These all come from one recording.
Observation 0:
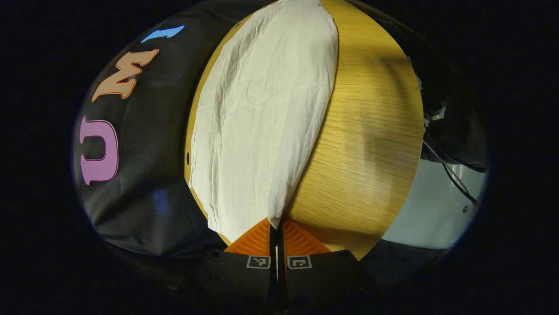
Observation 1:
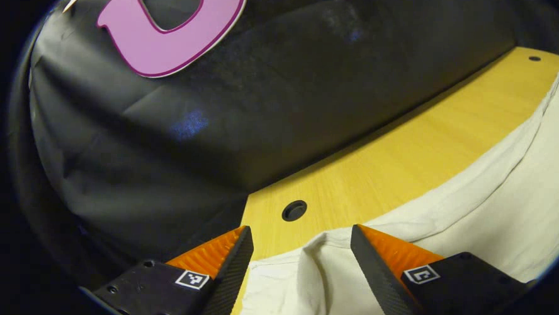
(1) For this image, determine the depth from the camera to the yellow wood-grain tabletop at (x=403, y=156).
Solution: ~294 millimeters
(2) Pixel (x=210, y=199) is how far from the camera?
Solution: ~450 millimeters
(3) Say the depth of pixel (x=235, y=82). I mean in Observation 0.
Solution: ~201 millimeters
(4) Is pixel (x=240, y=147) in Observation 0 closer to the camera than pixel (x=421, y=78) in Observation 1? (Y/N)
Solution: Y
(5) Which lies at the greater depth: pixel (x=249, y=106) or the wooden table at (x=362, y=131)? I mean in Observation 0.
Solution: Pixel (x=249, y=106)
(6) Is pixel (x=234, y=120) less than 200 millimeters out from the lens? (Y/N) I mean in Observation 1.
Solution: N
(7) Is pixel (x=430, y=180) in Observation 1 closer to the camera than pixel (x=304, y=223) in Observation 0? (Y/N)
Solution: N
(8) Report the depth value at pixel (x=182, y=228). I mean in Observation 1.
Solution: ~464 millimeters
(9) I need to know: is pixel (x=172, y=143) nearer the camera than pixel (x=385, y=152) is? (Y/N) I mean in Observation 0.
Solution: N
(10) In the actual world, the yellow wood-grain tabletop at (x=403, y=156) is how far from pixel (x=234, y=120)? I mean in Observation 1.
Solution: ~305 millimeters
